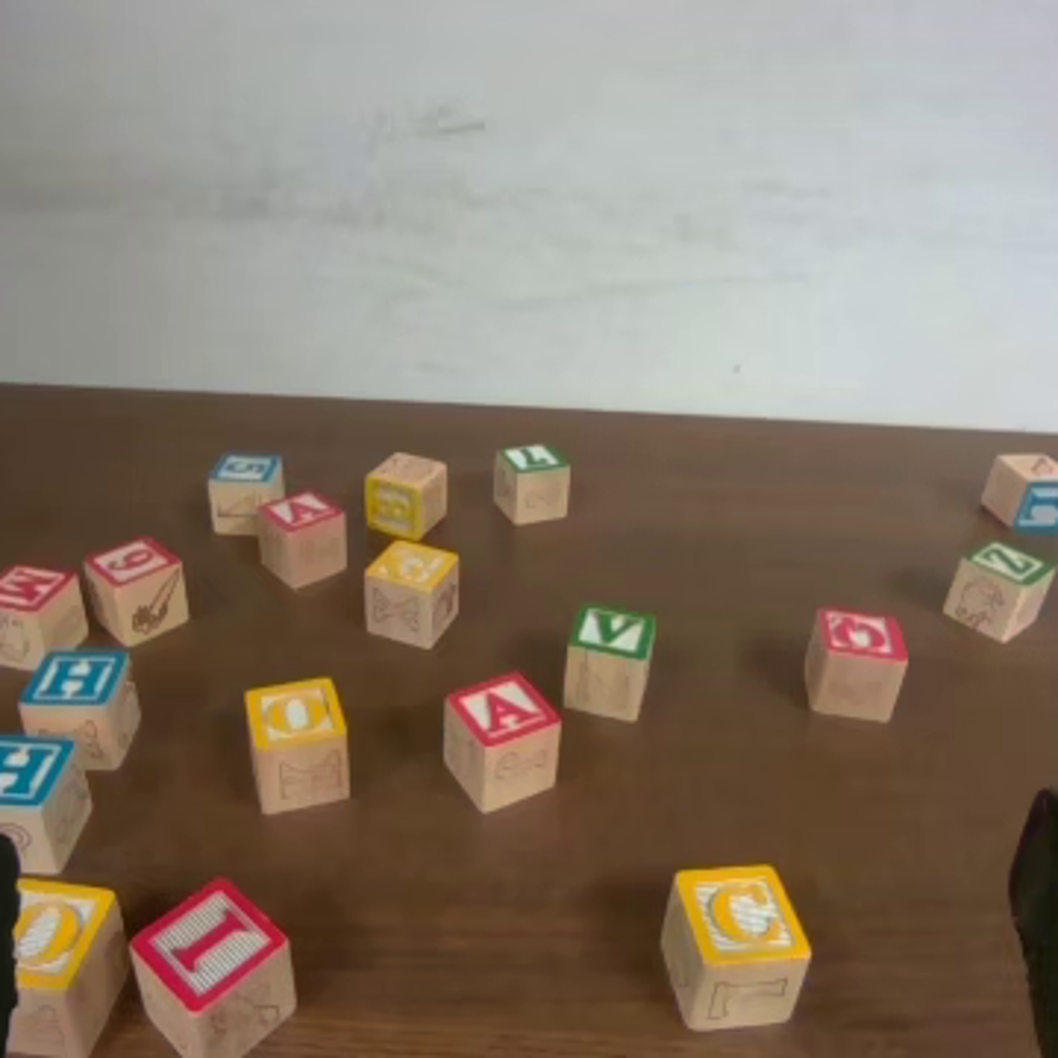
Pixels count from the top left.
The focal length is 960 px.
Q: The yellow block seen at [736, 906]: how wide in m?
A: 0.028 m
